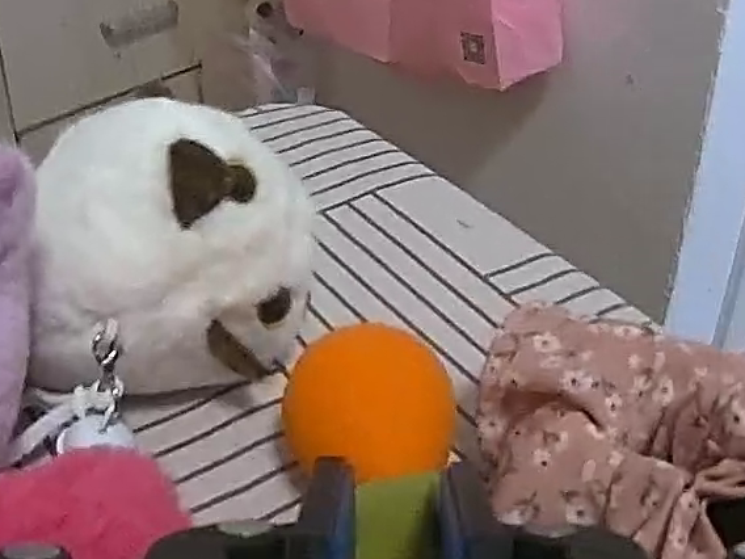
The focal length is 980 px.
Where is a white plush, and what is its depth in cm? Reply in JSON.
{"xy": [171, 225], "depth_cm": 21.4}
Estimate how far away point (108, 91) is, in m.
1.117
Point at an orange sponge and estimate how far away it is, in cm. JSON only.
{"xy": [367, 396], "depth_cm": 20.3}
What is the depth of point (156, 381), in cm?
23.1
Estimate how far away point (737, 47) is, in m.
0.708
